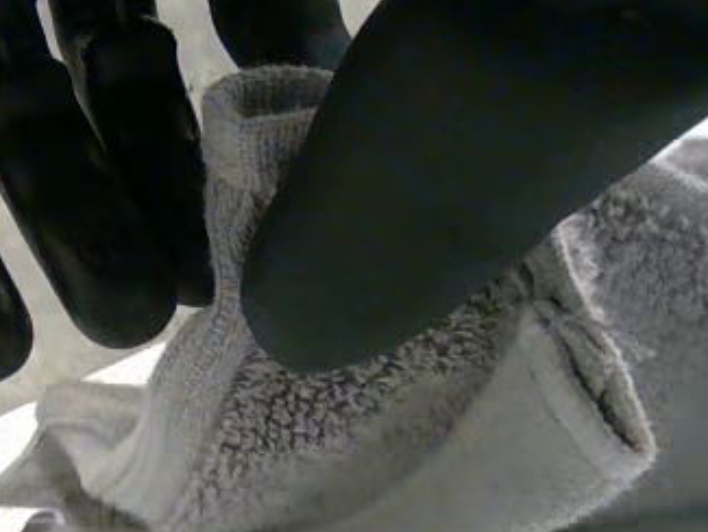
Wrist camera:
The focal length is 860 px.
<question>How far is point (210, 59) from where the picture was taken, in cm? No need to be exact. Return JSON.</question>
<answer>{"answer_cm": 72}</answer>
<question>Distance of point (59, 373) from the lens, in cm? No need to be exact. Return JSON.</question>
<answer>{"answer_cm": 63}</answer>
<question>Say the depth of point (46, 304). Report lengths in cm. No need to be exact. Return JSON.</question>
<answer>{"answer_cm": 63}</answer>
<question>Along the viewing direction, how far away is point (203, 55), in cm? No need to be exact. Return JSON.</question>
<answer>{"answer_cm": 72}</answer>
